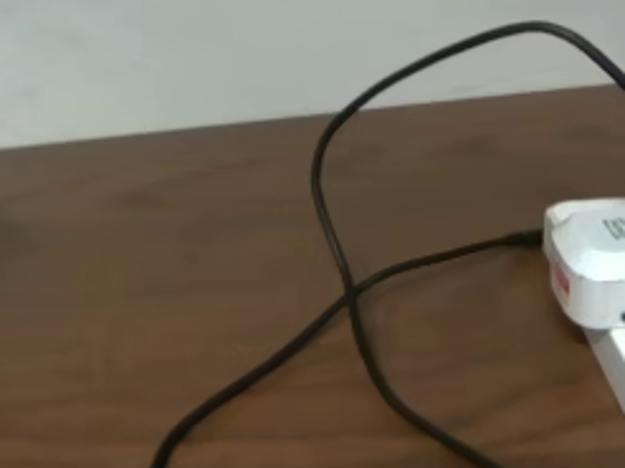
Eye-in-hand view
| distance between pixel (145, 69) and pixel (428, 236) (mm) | 257 |
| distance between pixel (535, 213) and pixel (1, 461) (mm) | 302 |
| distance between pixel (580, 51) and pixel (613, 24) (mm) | 28 |
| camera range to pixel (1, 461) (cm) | 34.5 |
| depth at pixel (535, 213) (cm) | 46.2 |
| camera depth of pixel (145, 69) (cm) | 58.8 |
